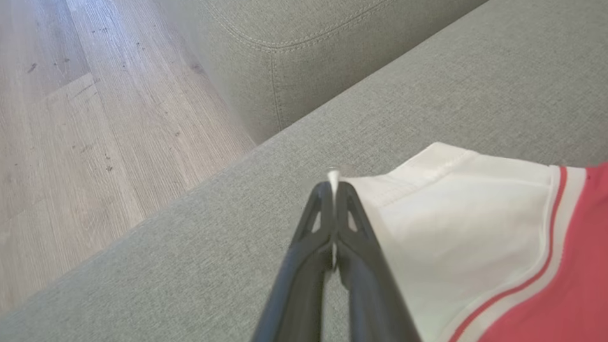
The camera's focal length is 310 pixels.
- real distance the spot at pixel (142, 100) to the wooden floor at pixel (1, 114): 41 cm
- deeper of the spot at pixel (382, 16) and the wooden floor at pixel (1, 114): The wooden floor at pixel (1, 114)
- the spot at pixel (64, 32) camera distance: 95 cm
- the spot at pixel (536, 96) or the spot at pixel (39, 5) farther away: The spot at pixel (39, 5)
- measured depth of the spot at pixel (512, 310): 15 cm
- the spot at pixel (142, 100) vs the spot at pixel (41, 245) depth delta: 12 cm
